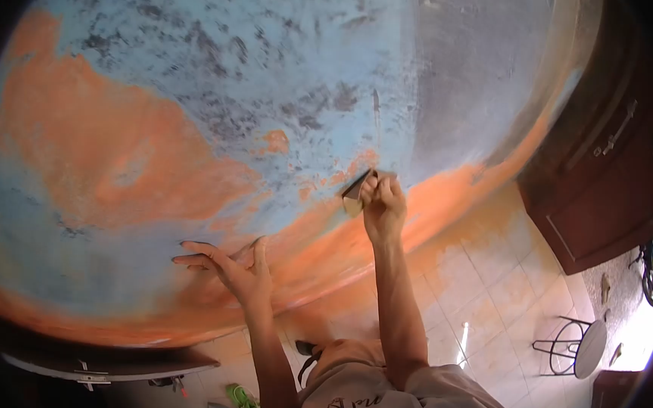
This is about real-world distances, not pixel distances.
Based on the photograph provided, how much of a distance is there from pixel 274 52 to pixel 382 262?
33.7 centimetres

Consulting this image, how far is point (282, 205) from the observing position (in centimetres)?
31.5

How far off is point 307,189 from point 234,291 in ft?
0.594

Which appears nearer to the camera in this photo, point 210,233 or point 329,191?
point 210,233

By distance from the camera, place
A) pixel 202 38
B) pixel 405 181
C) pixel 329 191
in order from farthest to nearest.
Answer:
pixel 405 181 > pixel 329 191 > pixel 202 38

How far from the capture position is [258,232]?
0.346 m

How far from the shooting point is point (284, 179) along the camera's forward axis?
271 millimetres

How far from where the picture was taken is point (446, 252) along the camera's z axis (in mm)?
1178

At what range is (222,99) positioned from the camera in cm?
15.5

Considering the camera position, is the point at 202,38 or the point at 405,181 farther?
the point at 405,181

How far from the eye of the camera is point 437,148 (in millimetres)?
370

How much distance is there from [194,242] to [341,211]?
9.82 inches

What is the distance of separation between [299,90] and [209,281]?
0.410 meters

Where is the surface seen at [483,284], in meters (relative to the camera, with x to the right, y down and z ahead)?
(0.915, 0.465, 1.067)

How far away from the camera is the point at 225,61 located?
0.426 feet

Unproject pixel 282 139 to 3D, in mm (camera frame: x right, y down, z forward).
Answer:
(-43, -63, 220)

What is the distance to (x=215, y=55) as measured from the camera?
0.122 m

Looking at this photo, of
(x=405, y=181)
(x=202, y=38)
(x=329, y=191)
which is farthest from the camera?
(x=405, y=181)

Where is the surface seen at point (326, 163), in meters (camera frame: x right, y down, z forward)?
(0.000, -0.049, 0.282)

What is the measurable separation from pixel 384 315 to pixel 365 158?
0.252 m

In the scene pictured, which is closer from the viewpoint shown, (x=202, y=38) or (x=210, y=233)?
(x=202, y=38)

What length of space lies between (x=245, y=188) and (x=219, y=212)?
50 mm

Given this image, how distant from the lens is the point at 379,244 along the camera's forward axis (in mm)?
373
